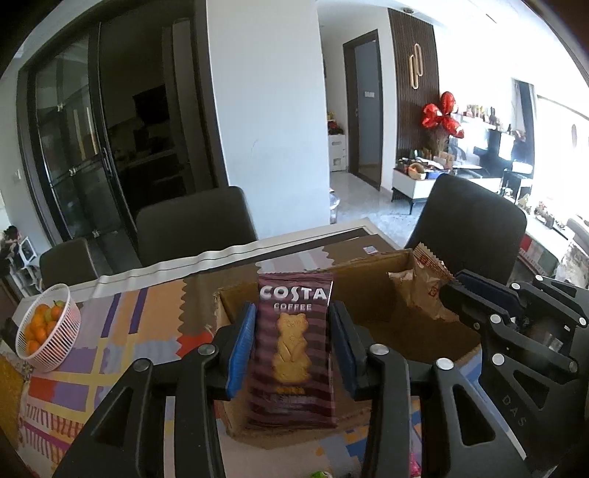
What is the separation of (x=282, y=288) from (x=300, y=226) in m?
1.350

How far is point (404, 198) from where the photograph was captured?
7.125 feet

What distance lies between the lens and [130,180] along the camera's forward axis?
8.481 feet

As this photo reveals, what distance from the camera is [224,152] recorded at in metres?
1.087

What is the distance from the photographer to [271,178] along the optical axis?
4.066 feet

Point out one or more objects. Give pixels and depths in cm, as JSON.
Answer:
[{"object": "cardboard box", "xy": [372, 272], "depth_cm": 24.6}, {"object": "patterned tabletop", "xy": [122, 353], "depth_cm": 30.1}, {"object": "upright Costa Coffee bear-biscuit packet", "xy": [293, 353], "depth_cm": 10.3}]

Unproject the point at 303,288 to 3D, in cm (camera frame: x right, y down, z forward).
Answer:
(0.6, 2.2, 12.6)

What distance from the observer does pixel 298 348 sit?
105 millimetres

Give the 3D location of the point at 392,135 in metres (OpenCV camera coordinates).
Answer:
(1.094, -1.241, 2.044)

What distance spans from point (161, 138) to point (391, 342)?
11.638 ft

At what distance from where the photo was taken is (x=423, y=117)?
5.981ft

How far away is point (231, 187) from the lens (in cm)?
63.8

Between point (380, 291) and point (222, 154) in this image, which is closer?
point (380, 291)

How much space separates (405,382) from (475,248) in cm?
69.5

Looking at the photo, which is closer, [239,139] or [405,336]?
[405,336]

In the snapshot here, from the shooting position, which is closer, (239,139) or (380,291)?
(380,291)

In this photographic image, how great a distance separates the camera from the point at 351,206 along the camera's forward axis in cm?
235.0

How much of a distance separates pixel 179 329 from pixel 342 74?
11.967 ft
